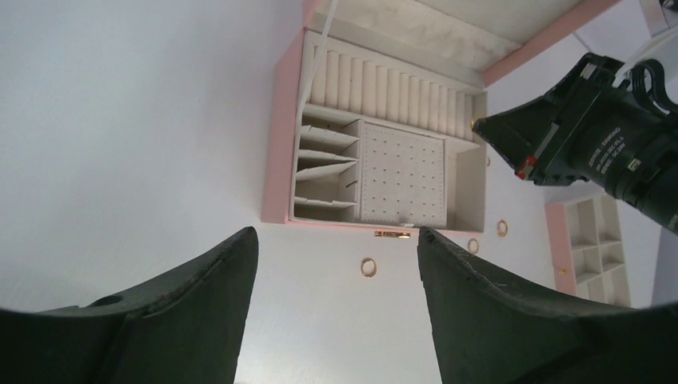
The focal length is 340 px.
distance camera to pixel (495, 56) (centimeters) ... 36.8
distance camera to pixel (409, 90) (centimeters) ... 36.1
distance camera to pixel (226, 286) (centimeters) ... 10.7
